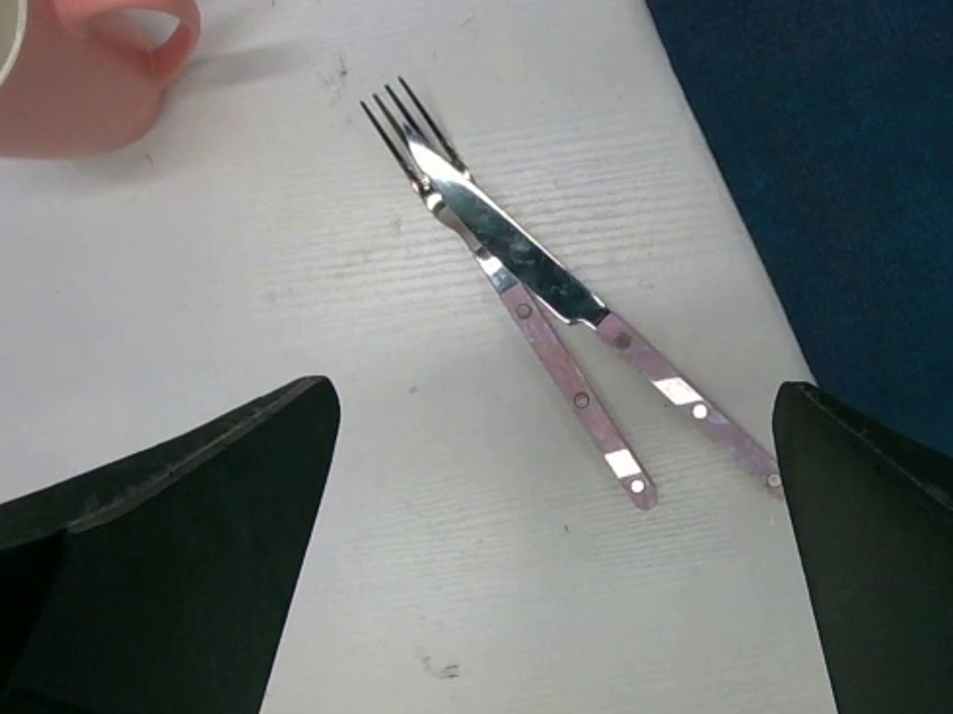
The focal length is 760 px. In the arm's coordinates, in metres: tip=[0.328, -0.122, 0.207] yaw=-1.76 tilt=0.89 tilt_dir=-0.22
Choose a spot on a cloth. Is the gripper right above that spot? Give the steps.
Cloth: pixel (938, 34)
Where the gripper would land: (559, 351)
Error right in the picture ≈ 0.166 m
Error up in the picture ≈ 0.140 m
Picture right, in the arm's axes = (cos(yaw), sin(yaw)) = (cos(-1.76), sin(-1.76)) = (-0.188, -0.982)
Picture up, in the arm's axes = (-sin(yaw), cos(yaw)) = (0.982, -0.188)
Move = error right * picture right + error up * picture up = 0.166 * (-0.188, -0.982) + 0.140 * (0.982, -0.188) = (0.106, -0.189) m
Target = tip + move = (0.328, -0.122) + (0.106, -0.189) = (0.434, -0.311) m
Length of the move = sqrt(0.106^2 + (-0.189)^2) = 0.217 m
Lined up (within 0.02 m)? 0.217 >= 0.02, so no
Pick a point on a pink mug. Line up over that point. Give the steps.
Pink mug: pixel (70, 80)
Where the gripper would land: (559, 351)
Error right in the picture ≈ -0.170 m
Error up in the picture ≈ 0.097 m
Picture right, in the arm's axes = (cos(yaw), sin(yaw)) = (cos(-1.76), sin(-1.76)) = (-0.188, -0.982)
Picture up, in the arm's axes = (-sin(yaw), cos(yaw)) = (0.982, -0.188)
Move = error right * picture right + error up * picture up = -0.170 * (-0.188, -0.982) + 0.097 * (0.982, -0.188) = (0.127, 0.149) m
Target = tip + move = (0.328, -0.122) + (0.127, 0.149) = (0.455, 0.027) m
Length of the move = sqrt(0.127^2 + 0.149^2) = 0.196 m
Lined up to begin with (within 0.02 m)? 0.196 >= 0.02, so no
